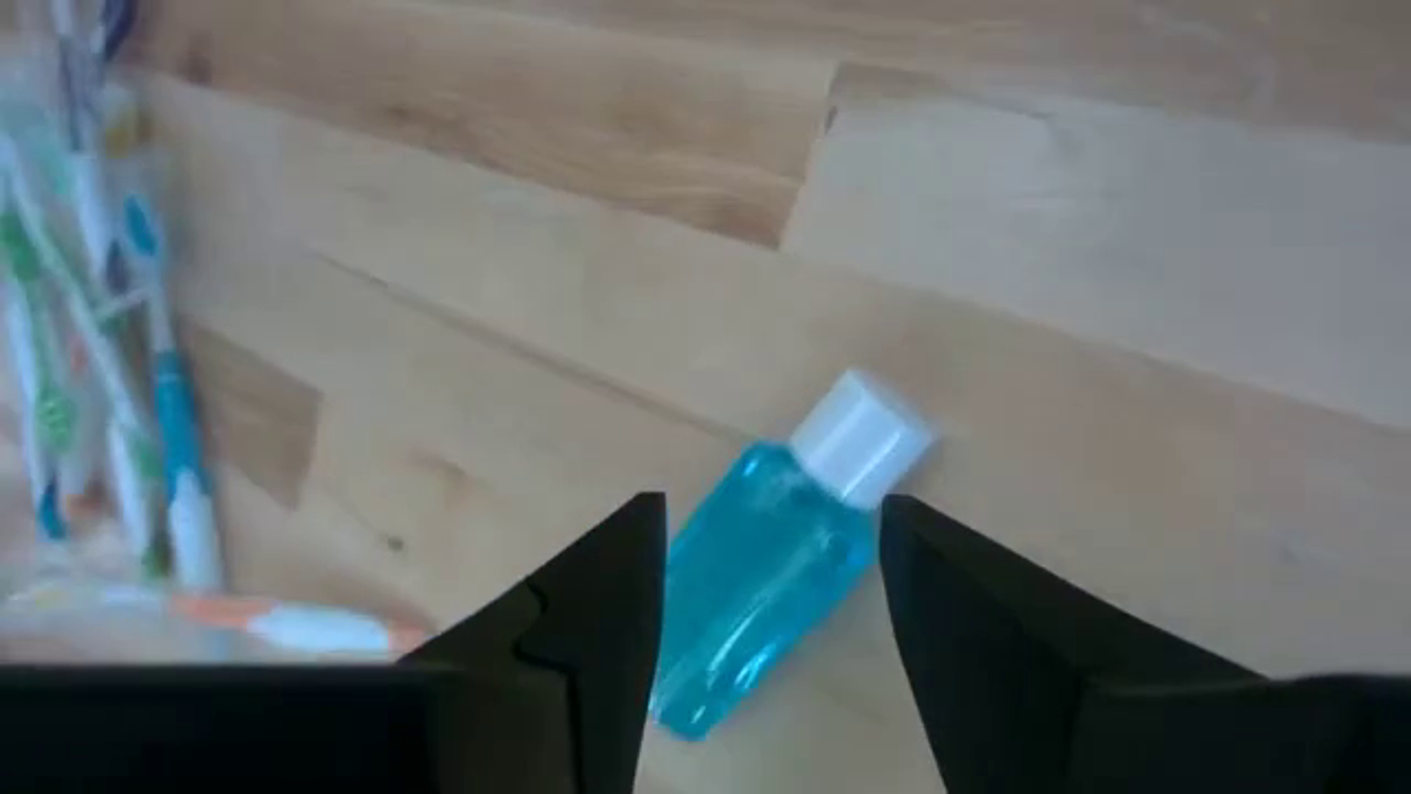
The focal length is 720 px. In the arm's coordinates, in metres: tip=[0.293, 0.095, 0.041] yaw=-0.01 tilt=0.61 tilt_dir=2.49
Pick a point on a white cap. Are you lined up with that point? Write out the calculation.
White cap: pixel (860, 442)
Going straight down, the gripper lands at: (849, 492)
Gap right in the picture ~ 0.002 m
Gap up in the picture ~ 0.009 m
Picture right, in the arm's axes = (cos(yaw), sin(yaw)) = (cos(-0.01), sin(-0.01)) = (1.000, -0.010)
Picture up, in the arm's axes = (-sin(yaw), cos(yaw)) = (0.010, 1.000)
Move = gap right * picture right + gap up * picture up = 0.002 * (1.000, -0.010) + 0.009 * (0.010, 1.000) = (0.002, 0.009) m
New position = tip + move = (0.293, 0.095) + (0.002, 0.009) = (0.295, 0.104) m
Distance to move = sqrt(0.002**2 + 0.009**2) = 0.009 m
Lined up (within 0.02 m)? 0.009 < 0.02, so yes
